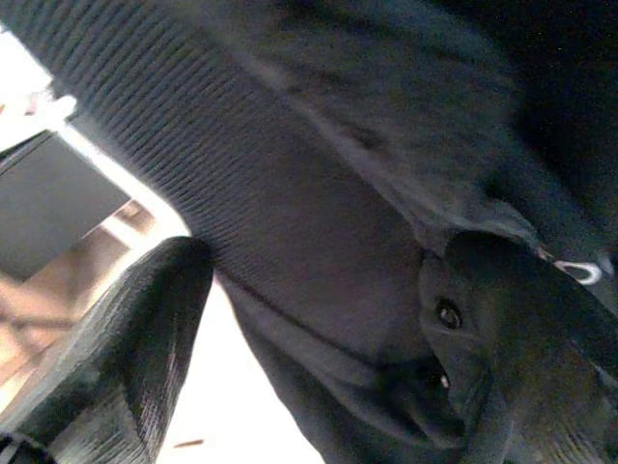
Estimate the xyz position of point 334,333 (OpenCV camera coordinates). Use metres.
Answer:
(0.007, 0.032, 0.122)

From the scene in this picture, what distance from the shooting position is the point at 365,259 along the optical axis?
0.109 metres

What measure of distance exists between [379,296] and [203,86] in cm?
7.5

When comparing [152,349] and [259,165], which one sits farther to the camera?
[259,165]

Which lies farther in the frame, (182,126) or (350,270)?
(350,270)

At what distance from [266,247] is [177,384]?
4.0 cm

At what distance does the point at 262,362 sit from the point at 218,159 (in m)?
0.079

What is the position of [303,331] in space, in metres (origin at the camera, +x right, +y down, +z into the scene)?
(-0.003, 0.031, 0.120)

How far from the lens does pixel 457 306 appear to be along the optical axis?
93mm

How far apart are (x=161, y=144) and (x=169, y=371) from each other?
46mm

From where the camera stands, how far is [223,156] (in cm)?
8.3

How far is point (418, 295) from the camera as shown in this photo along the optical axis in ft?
0.366

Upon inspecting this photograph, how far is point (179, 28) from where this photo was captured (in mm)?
68

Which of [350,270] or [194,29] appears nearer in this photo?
[194,29]

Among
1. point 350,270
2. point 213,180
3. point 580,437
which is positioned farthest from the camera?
point 350,270

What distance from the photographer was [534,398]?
66mm

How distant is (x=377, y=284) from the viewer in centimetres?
11.4

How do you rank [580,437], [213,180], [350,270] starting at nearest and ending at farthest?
[580,437]
[213,180]
[350,270]

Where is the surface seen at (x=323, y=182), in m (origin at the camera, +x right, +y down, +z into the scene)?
(0.003, -0.011, 0.093)

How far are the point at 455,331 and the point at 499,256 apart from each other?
2.4cm

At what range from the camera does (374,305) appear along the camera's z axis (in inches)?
4.63

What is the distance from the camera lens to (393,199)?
87 millimetres

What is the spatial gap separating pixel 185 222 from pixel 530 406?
0.083 meters
